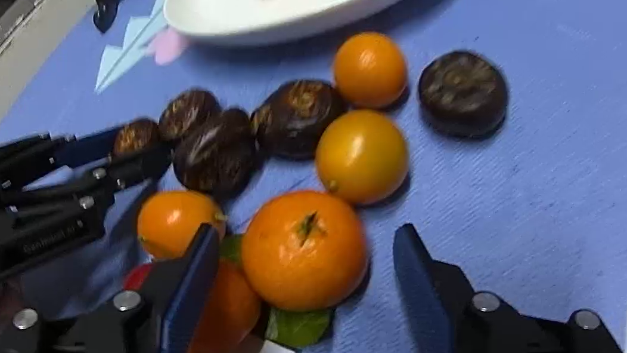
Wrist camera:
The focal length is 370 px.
In the real world, how wide is the large orange? To grasp the large orange, the gripper must open about 1.7 in.
i need the depth for the large orange The large orange is at a depth of 4.3 in.
